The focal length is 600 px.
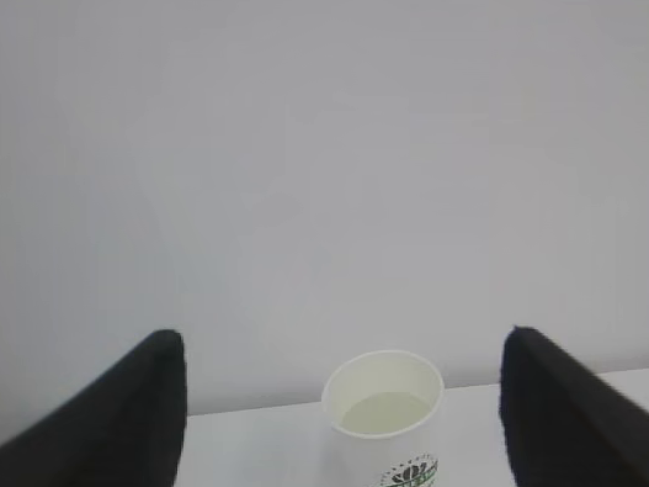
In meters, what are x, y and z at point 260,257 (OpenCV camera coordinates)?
(-0.058, 0.012, 0.547)

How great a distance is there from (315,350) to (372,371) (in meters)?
0.139

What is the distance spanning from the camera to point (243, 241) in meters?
0.539

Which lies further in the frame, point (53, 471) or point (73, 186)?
point (73, 186)

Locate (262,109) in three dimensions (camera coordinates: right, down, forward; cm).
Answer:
(-4.9, -10.7, 47.9)

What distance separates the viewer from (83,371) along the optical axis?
2.015ft

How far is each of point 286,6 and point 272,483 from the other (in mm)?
380

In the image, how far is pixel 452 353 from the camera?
1.957ft

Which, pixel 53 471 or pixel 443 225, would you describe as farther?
pixel 443 225

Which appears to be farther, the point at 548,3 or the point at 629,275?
the point at 629,275

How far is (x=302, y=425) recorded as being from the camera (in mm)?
572

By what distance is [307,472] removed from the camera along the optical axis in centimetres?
52.0

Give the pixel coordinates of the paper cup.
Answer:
[388,430]

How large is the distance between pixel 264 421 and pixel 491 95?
361mm

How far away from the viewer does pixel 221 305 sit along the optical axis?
574mm

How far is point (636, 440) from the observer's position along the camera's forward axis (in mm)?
80

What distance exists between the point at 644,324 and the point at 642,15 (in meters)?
0.289

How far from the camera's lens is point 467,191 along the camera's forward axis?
1.680 ft
